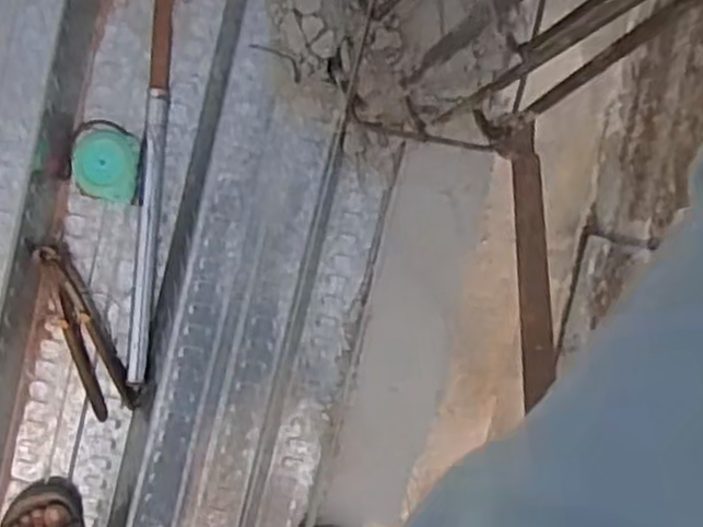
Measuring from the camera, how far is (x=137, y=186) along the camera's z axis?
927 millimetres

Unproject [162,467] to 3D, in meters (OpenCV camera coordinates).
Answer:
(-0.228, 0.245, 0.923)

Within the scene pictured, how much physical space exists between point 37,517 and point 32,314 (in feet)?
0.84

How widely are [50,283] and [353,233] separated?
0.38 meters

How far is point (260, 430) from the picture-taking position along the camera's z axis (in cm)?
95.3

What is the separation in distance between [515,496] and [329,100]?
82.5 cm

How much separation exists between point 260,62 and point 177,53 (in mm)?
112

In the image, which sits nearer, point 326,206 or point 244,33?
point 244,33

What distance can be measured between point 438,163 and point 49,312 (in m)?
0.51

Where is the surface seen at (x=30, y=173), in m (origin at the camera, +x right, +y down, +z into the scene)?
(-0.375, -0.106, 0.885)

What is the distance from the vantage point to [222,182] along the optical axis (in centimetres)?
91.8

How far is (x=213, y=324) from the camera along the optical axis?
0.93 m

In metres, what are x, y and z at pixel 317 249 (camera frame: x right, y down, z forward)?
(-0.045, -0.016, 0.989)

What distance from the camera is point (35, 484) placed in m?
0.95

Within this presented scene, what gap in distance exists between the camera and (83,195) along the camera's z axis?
93.2cm

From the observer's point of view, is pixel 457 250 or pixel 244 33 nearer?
pixel 244 33

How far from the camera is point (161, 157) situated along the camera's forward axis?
0.95 m

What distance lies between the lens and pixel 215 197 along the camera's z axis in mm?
919

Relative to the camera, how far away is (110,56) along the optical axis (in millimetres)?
935

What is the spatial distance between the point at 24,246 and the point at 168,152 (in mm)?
208
